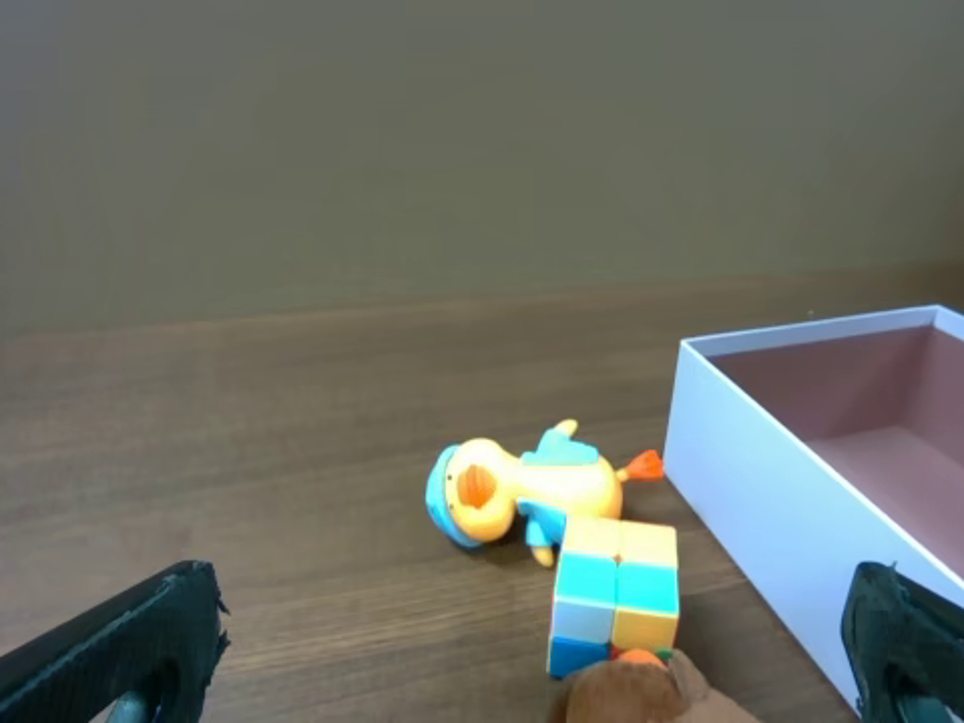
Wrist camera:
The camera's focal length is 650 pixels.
Vertically, in the gripper's view, how far is the brown plush at (621, 691) from the jaws' center line in centimetres? Around 11.4 centimeters down, I think.
Should the end effector go left or right so it's aligned with the pastel cube at (647, 541)? That's right.
my fingertips and the yellow duck toy at (555, 483), less than 11 centimeters apart? Yes or no? No
What left-right shift would put the TCP in line with the brown plush at (621, 691) in centimetres? It's 2.8 centimeters right.
Teleop check — nudging the hand 8.5 centimeters forward, would it still be short of the pastel cube at (647, 541)? Yes or no? Yes
In the approach direction, what's the distance between the fingertips and the brown plush at (621, 691) in centimetres? Roughly 7.0 centimeters.
